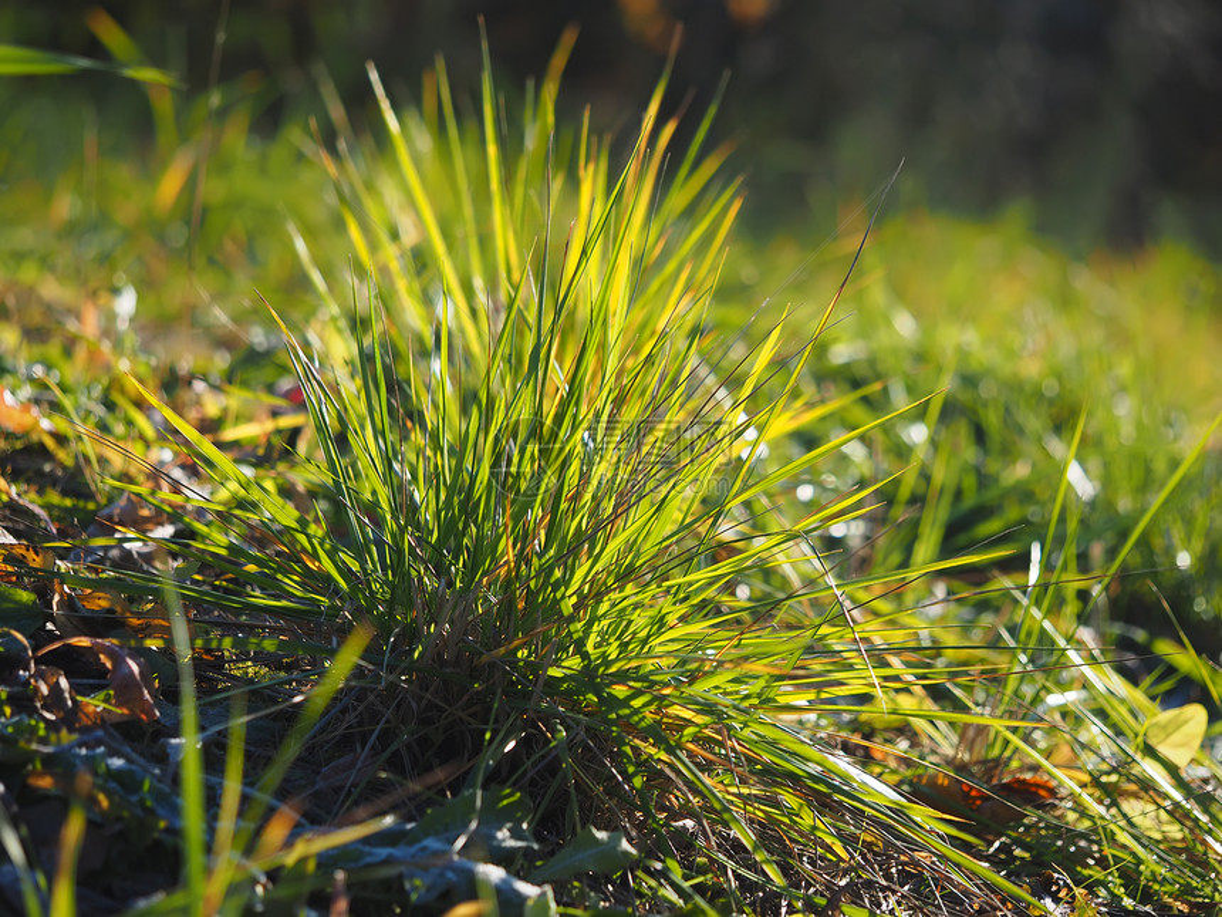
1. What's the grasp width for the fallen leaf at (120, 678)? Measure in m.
0.027 m
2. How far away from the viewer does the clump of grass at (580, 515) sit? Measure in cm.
61.9 cm
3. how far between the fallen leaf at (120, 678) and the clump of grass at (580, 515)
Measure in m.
0.194 m
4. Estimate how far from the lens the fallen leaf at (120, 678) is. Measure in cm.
57.0 cm
